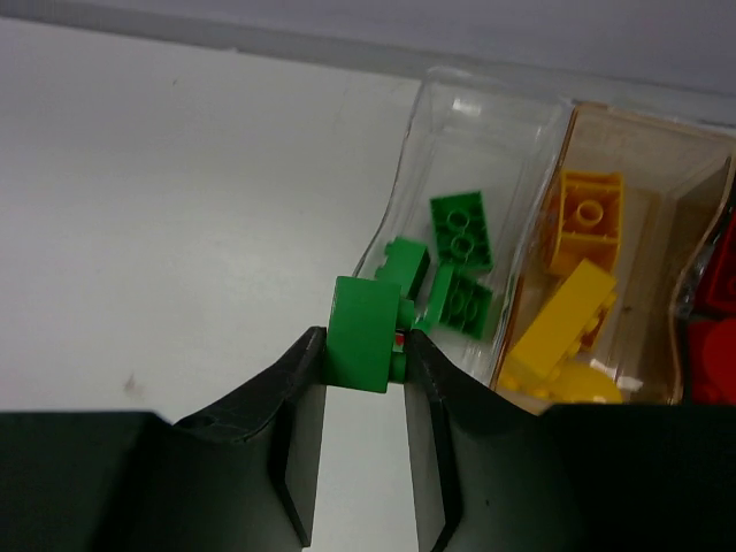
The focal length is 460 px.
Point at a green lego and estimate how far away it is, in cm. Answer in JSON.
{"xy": [458, 215], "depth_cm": 27.4}
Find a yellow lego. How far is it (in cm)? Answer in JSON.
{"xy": [581, 230], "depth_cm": 24.5}
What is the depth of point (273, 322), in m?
0.299
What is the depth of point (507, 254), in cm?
28.5
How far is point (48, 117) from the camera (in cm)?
35.5
